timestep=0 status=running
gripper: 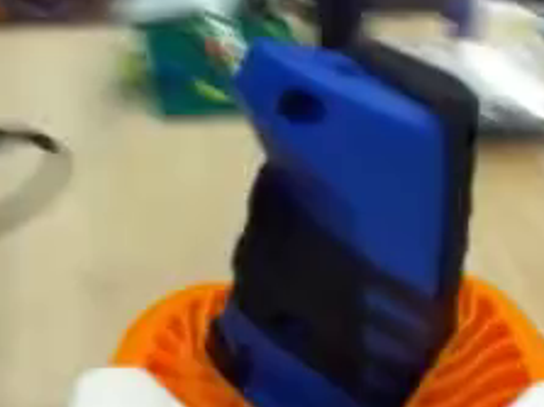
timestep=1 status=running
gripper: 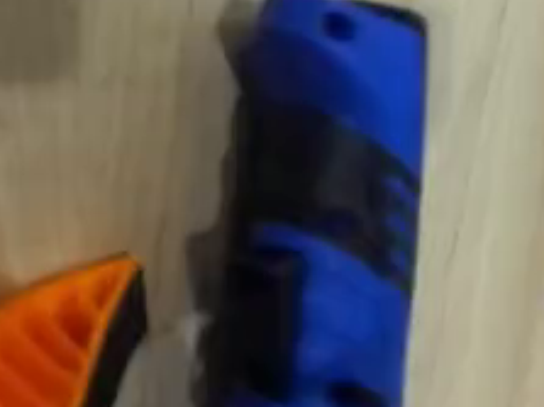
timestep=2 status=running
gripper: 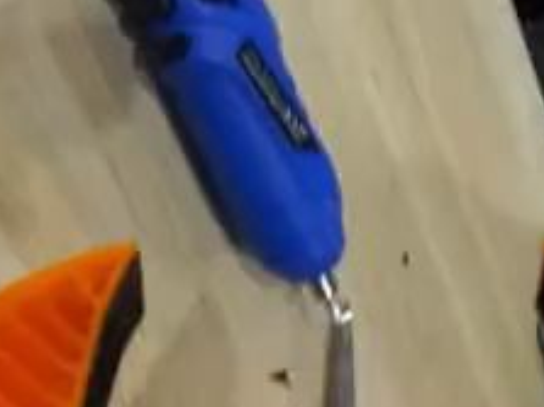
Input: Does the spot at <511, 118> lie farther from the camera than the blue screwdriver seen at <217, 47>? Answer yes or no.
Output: yes
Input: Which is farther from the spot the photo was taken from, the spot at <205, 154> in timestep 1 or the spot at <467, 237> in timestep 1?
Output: spot at <467, 237> in timestep 1
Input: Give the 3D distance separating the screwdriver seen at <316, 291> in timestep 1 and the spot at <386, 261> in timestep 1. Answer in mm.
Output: 19
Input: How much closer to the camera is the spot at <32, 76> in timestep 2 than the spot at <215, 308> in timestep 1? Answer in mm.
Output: 50
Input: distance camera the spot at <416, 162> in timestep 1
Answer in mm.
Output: 208
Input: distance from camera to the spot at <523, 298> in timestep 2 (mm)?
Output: 310
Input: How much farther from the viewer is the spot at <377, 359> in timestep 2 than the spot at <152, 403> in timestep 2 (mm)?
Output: 47
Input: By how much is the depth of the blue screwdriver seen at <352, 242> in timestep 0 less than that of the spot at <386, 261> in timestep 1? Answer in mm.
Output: 42
